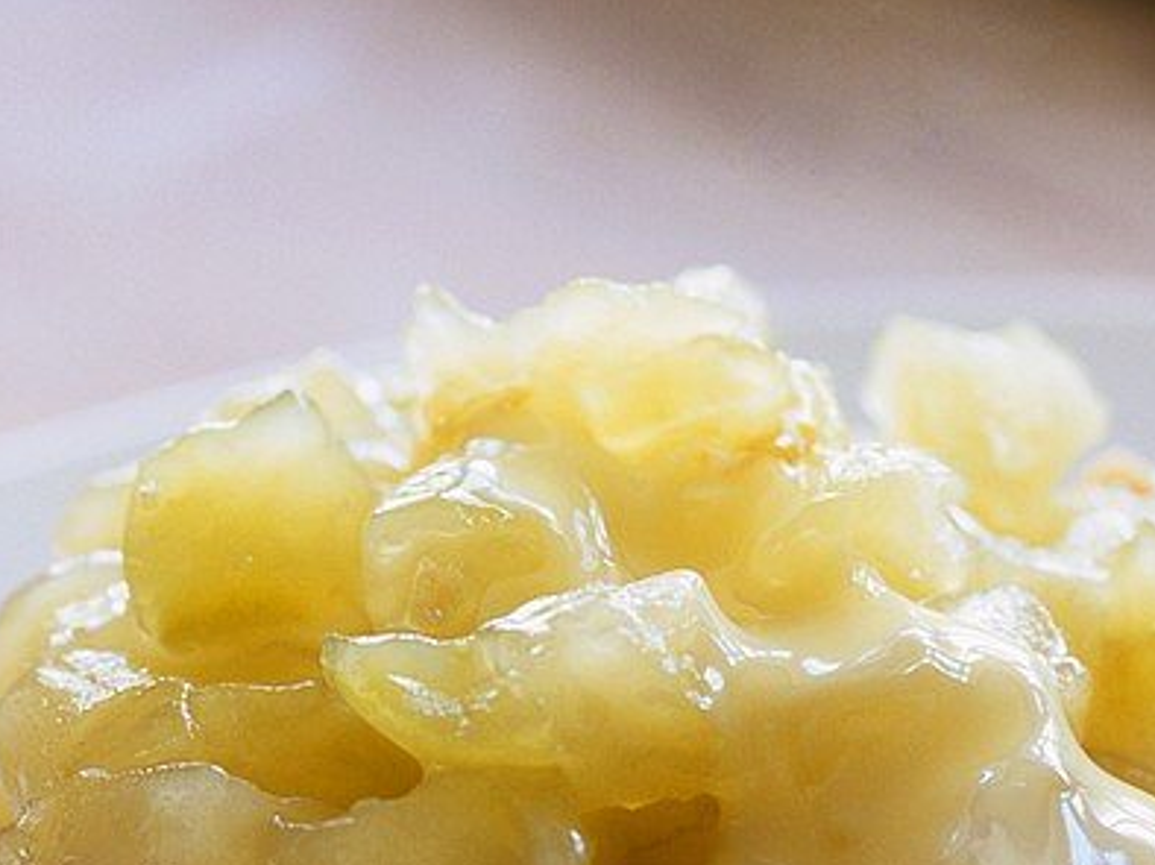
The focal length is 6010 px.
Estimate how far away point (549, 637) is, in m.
0.37
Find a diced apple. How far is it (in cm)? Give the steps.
Position in the image: (558, 690)
Edge pixels: (338, 693), (722, 690)
Span in the image = √((722 − 338)² + (693 − 690)²) = 384 px
Actual span ≈ 2.4 cm
Depth = focal length × actual span ÷ span in the image = 6010 × 2.4 ÷ 384 = 37.6 cm
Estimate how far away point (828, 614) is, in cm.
38.2
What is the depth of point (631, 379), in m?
0.40
